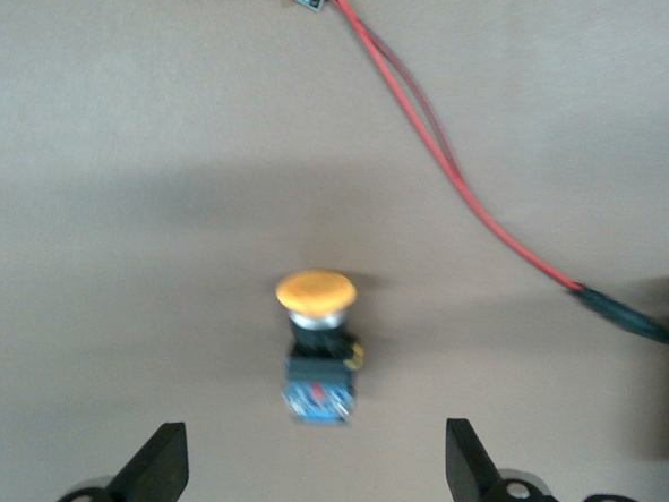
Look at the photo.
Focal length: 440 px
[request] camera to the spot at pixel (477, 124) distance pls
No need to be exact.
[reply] The distance between the lens and the spot at pixel (477, 124) is 21 cm.
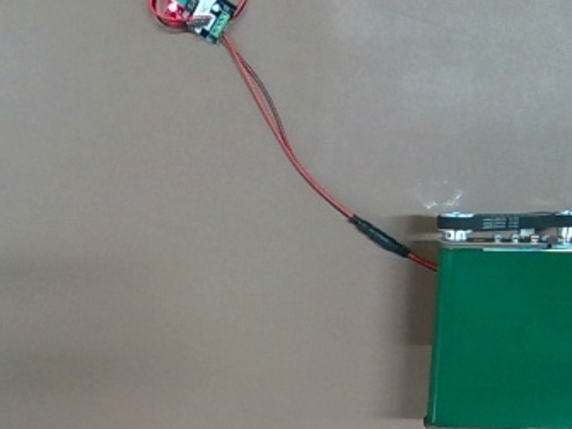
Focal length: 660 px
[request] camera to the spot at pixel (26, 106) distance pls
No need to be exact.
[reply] The distance between the lens and the spot at pixel (26, 106) is 57 cm.
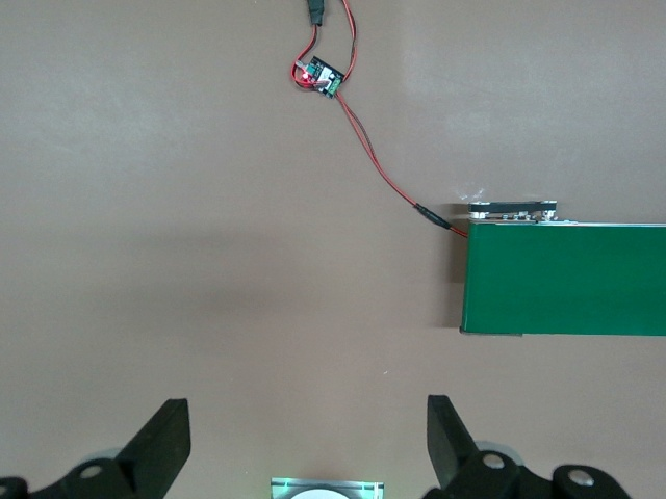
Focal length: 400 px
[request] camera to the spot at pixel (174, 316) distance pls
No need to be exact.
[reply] The distance between the lens and the spot at pixel (174, 316) is 64 cm.
